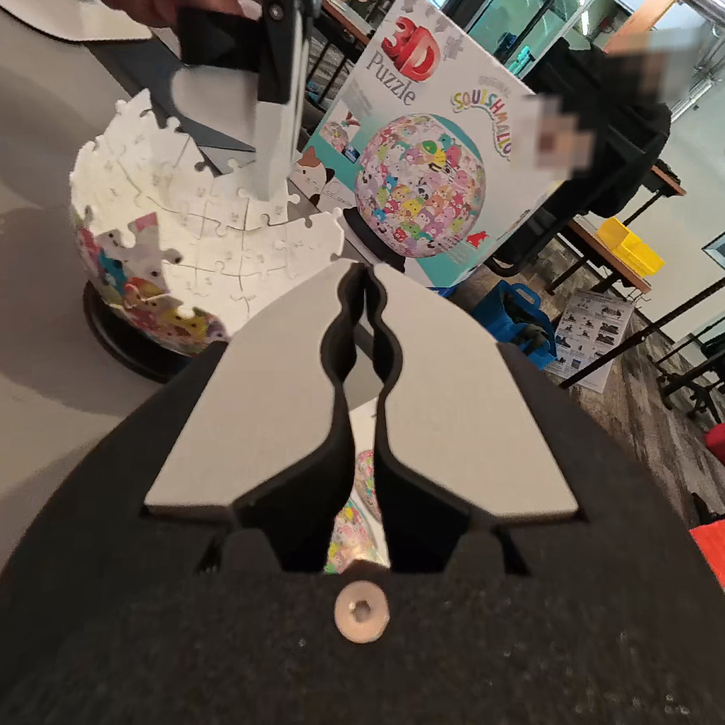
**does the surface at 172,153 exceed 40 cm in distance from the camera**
no

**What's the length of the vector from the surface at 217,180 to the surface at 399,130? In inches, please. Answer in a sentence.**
The vector from the surface at 217,180 to the surface at 399,130 has a length of 7.4 in.

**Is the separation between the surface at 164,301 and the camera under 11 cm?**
no

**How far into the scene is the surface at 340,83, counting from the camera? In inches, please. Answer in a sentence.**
Relative to the camera, the surface at 340,83 sits at a depth of 138.8 in.

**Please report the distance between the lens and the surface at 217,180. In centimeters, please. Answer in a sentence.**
The surface at 217,180 has a depth from the camera of 23.8 cm.

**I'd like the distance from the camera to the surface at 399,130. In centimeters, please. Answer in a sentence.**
In camera coordinates, the surface at 399,130 has a depth of 35.3 cm.

